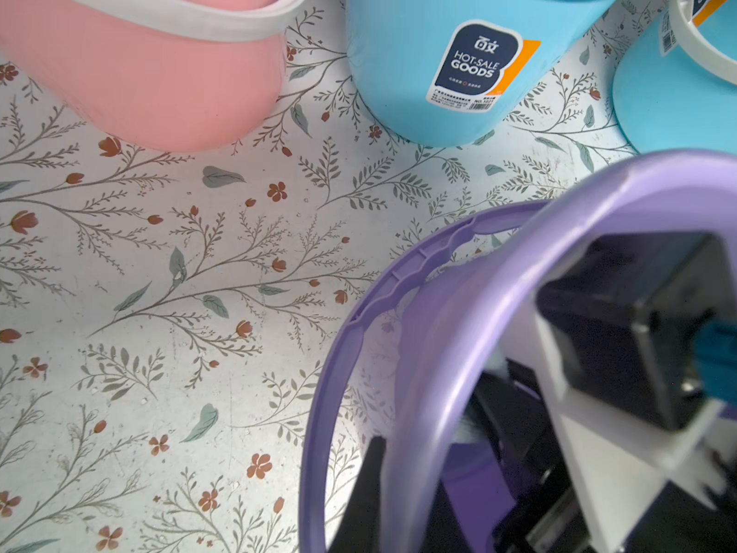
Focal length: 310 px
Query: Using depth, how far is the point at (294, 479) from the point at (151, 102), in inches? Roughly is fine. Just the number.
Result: 10
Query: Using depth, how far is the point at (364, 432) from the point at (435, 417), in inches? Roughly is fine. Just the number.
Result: 8
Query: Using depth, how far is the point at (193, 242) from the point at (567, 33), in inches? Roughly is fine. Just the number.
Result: 11
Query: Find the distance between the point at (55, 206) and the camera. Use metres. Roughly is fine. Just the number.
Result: 0.25
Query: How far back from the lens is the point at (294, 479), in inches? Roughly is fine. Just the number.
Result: 9
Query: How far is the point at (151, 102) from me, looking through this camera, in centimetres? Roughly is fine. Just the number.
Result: 20
